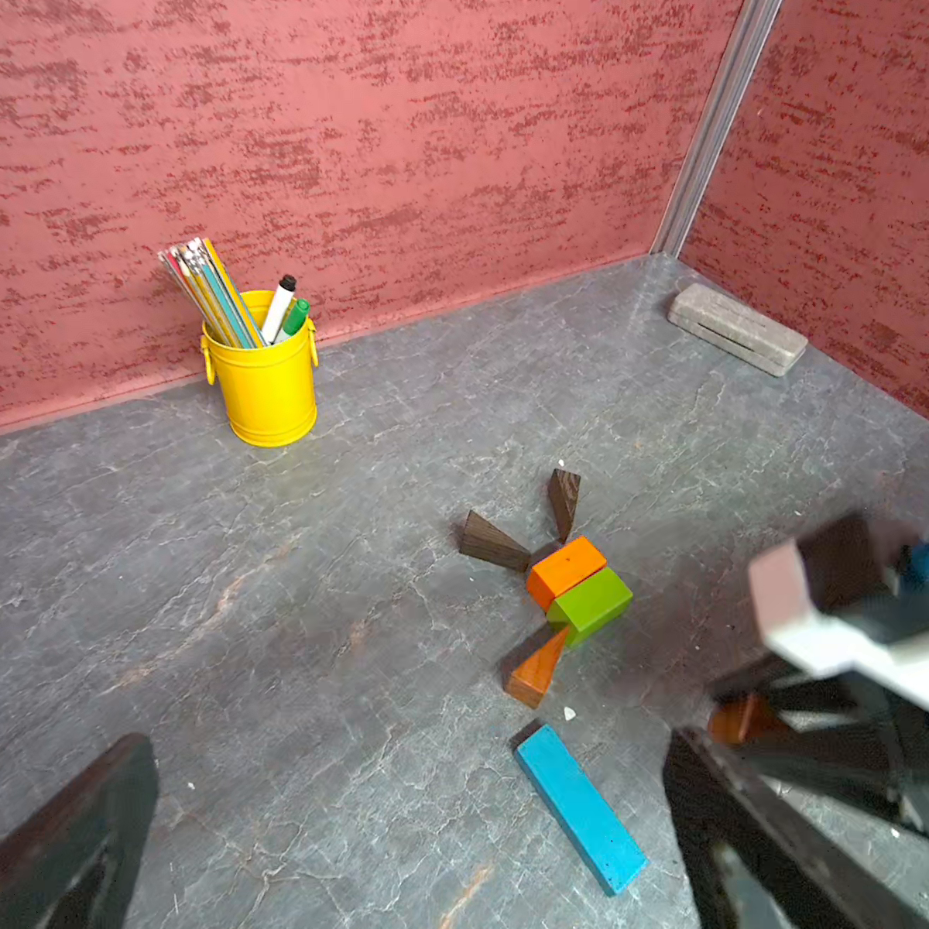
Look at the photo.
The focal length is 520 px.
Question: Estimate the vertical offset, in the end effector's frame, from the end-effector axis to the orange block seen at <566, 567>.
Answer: 18.1cm down

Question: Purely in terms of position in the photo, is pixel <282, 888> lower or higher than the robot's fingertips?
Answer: Lower

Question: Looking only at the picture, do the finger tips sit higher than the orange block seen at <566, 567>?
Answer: No

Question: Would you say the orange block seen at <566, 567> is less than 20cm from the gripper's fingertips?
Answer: No

